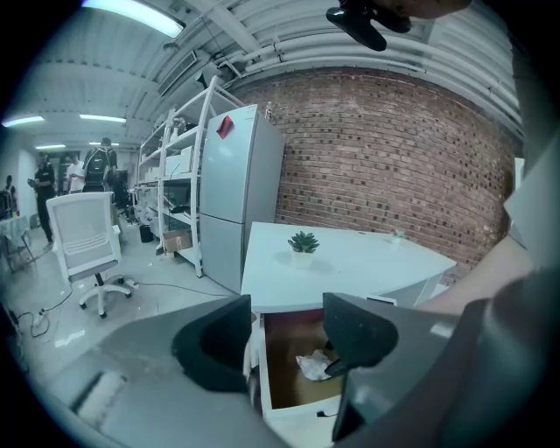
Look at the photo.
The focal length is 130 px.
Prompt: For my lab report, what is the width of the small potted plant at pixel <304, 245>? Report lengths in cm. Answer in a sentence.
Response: I'd estimate 5.7cm.

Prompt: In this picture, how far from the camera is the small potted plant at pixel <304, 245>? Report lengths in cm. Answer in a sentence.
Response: That's 28.4cm.

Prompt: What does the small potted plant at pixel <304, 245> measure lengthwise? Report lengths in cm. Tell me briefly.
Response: Estimated 8.4cm.

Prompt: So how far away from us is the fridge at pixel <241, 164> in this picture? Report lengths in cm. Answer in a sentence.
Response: Its depth is about 78.1cm.

